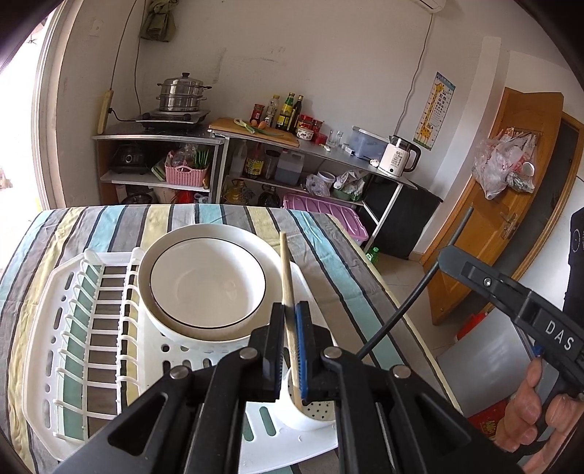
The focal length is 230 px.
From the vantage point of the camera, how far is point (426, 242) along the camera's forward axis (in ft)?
6.081

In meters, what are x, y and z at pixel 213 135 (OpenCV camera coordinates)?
(-0.348, -0.533, 0.904)

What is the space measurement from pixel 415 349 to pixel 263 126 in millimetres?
1197

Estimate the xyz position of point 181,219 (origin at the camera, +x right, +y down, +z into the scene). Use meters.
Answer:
(-0.195, -0.057, 0.374)

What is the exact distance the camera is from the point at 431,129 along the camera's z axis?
1362mm

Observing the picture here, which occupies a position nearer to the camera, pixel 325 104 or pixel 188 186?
pixel 188 186

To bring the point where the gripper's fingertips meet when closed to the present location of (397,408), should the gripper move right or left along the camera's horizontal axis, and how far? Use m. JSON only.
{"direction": "right", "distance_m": 0.033}

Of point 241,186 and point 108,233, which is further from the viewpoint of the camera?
point 241,186

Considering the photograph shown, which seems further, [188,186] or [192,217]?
[188,186]

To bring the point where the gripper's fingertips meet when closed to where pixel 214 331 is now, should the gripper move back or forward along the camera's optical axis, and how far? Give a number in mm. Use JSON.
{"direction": "forward", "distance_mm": 37}

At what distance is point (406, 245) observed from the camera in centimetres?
185.1

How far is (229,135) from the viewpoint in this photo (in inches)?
35.57

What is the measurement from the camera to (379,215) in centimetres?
140.3

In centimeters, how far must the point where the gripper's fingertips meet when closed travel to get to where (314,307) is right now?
17.3

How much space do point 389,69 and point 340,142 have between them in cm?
70.5

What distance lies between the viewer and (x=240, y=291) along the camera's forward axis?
0.224 m

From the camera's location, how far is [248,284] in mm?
230

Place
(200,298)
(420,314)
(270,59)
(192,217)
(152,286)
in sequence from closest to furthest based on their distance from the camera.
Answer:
(152,286) → (200,298) → (192,217) → (270,59) → (420,314)

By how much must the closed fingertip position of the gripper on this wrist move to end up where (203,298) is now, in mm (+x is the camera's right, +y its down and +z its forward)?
(-85, 13, 80)

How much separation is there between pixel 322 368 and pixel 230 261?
19.4 centimetres

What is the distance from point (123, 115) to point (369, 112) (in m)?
1.610

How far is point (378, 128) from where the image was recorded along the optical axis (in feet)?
4.444

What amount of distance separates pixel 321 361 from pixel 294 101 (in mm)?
1471

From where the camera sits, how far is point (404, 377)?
60mm

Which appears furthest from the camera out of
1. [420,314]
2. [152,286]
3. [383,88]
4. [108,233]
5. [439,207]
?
[439,207]

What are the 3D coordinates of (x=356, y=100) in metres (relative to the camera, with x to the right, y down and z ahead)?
(0.460, -1.016, 1.224)

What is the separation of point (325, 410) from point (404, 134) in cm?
183.8
